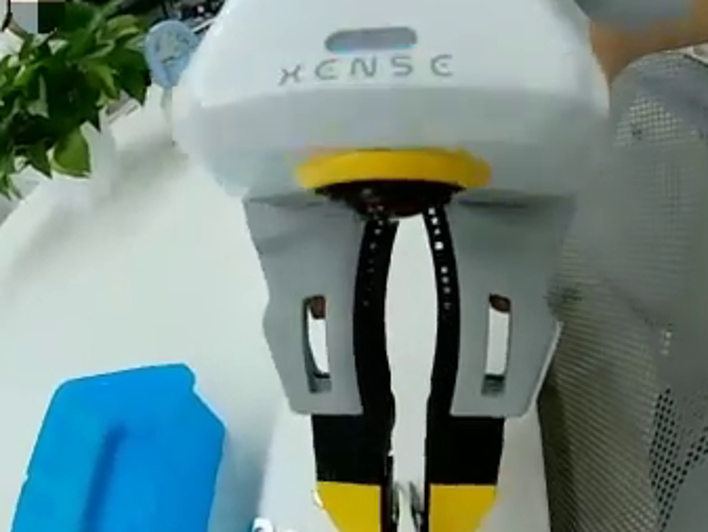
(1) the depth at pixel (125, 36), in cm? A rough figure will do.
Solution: 54 centimeters
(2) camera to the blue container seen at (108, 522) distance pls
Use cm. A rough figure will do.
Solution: 21 centimeters
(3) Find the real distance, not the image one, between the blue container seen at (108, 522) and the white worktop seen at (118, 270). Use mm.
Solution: 284 millimeters
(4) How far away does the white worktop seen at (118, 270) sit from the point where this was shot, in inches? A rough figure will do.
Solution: 17 inches
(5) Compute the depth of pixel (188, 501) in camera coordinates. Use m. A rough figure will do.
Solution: 0.19 meters
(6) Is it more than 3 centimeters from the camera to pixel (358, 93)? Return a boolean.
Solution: true
